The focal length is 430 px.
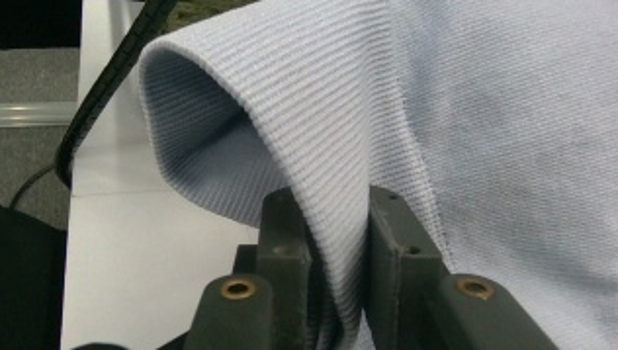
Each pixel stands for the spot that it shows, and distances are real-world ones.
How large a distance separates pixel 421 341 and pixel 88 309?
205 millimetres

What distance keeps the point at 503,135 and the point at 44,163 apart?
1191mm

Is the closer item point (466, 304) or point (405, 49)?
point (466, 304)

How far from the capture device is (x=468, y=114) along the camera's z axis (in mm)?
121

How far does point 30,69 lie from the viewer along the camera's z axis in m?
1.265

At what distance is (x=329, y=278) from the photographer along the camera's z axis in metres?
0.086

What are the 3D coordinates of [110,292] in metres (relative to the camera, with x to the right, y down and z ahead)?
(-0.111, 0.066, 0.230)

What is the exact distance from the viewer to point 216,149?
0.119m

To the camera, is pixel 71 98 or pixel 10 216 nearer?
pixel 10 216

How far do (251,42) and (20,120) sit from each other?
1.300 m

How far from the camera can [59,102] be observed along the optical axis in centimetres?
119.4

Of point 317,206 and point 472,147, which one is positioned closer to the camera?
point 317,206

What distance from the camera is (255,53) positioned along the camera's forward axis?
80 mm

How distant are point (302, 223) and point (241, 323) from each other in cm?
3.0

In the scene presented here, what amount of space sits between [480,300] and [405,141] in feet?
0.182

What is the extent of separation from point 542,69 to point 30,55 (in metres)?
1.546

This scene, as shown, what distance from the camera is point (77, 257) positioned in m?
0.239

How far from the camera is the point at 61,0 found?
104.1 cm

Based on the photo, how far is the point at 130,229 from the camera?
25.9 centimetres

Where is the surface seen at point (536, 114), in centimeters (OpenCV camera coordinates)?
(6.4, -1.7, 12.2)

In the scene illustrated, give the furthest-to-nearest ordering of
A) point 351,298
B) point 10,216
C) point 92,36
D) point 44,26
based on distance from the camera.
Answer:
point 44,26 > point 92,36 > point 10,216 > point 351,298

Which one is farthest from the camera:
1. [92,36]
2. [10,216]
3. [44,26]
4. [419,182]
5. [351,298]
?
[44,26]

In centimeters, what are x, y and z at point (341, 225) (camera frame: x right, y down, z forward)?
(0.7, 1.1, 8.8)
